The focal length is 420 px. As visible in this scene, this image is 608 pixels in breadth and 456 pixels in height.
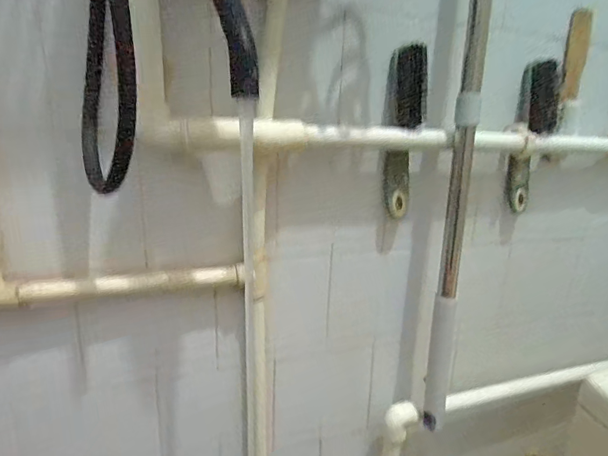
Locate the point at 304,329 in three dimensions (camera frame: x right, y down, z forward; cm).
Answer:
(0.2, 14.3, 59.1)

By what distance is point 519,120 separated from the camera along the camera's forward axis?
577mm

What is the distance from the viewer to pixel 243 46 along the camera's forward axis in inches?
13.82

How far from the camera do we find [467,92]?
48.3 centimetres

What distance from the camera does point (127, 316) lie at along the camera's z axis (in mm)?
506

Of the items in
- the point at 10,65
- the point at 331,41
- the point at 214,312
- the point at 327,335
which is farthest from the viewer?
the point at 327,335

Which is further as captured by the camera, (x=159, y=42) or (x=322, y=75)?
(x=322, y=75)

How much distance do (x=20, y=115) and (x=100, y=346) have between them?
0.263m

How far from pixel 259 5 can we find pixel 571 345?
96.1cm

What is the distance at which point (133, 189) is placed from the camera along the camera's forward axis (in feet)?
1.549

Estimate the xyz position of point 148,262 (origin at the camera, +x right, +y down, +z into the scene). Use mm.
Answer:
(-178, 40, 498)

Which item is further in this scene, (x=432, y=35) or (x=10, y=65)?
(x=432, y=35)

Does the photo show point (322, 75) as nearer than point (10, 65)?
No

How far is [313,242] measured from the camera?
0.551m

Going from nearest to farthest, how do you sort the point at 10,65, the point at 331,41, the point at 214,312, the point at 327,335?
the point at 10,65 → the point at 331,41 → the point at 214,312 → the point at 327,335

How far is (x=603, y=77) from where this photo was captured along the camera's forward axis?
659 millimetres

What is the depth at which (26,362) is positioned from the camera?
0.505 meters

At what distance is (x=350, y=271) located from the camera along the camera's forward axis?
57.5cm

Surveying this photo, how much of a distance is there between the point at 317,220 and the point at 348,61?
198mm

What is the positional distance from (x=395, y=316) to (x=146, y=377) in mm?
344

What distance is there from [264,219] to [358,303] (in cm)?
19.8

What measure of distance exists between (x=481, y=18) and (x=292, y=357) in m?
0.494

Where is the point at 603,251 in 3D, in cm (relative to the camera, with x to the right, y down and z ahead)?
(61.2, 4.8, 80.6)
